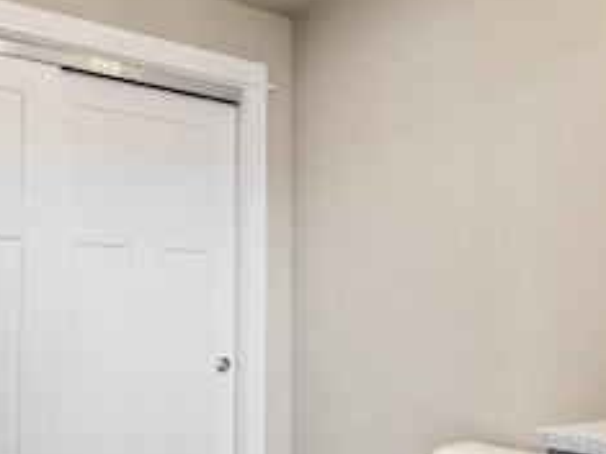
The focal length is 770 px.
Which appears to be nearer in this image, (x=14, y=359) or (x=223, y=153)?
(x=14, y=359)

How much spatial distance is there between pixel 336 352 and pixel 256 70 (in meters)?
1.16

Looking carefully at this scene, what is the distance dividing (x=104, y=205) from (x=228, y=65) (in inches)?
28.5

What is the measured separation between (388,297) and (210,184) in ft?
3.02

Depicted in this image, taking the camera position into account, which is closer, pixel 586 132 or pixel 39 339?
pixel 586 132

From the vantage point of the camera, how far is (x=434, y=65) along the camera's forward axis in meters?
2.53

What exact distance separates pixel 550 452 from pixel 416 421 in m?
1.12

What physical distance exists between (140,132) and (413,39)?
108 centimetres

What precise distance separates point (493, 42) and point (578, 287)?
79 centimetres

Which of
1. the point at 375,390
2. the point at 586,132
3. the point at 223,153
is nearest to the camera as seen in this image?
the point at 586,132

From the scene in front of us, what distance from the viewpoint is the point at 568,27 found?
206 centimetres

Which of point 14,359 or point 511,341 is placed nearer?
point 511,341

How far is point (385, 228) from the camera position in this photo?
8.79 ft

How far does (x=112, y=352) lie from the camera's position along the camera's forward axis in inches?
114

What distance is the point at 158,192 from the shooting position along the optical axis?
3.04 metres

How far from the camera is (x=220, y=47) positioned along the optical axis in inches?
124

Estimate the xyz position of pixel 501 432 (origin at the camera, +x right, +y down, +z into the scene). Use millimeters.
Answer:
(575, 592, 2132)

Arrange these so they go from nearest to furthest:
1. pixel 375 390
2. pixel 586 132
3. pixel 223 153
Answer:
pixel 586 132 < pixel 375 390 < pixel 223 153

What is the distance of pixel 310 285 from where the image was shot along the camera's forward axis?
309 cm

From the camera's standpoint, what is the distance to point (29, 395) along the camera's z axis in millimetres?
2701

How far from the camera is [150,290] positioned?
118 inches

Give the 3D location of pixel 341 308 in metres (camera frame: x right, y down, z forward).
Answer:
(0.15, 0.31, 2.89)

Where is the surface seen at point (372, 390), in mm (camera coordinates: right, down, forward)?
(250, 581, 2674)
